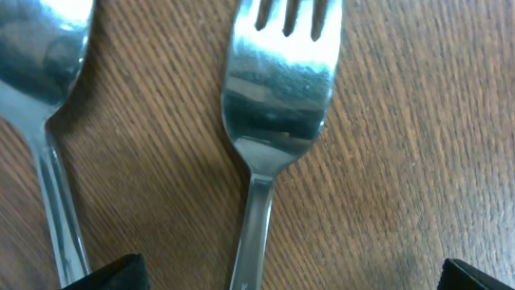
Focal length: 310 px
Forward distance along the gripper's pointing direction, fingertips to the silver spoon located at (39, 16)?
0.5 inches
Does the hand's line of travel pass the silver spoon located at (39, 16) at a distance of 1.6 inches or less?
no
